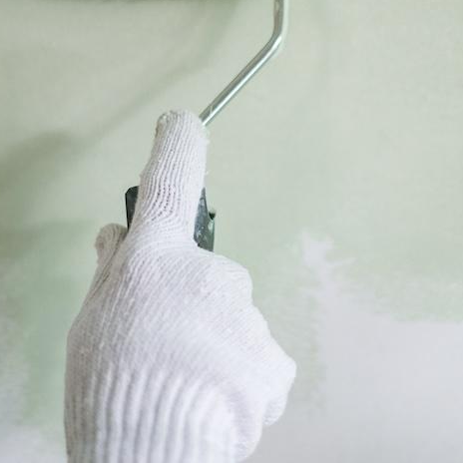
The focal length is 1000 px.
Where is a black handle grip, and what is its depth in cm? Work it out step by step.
Position in the image: (201, 219)
Endpoints: (125, 201), (215, 229)
Size in the image = √((215 - 125)² + (229 - 201)²) = 94 px
Actual size ≈ 5.1 cm
Distance from the camera = focal length × actual size / size in the image = 1000 × 5.1 / 94 = 54.3 cm
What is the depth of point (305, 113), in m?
0.61
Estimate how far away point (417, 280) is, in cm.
62.1
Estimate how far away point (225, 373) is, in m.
0.46
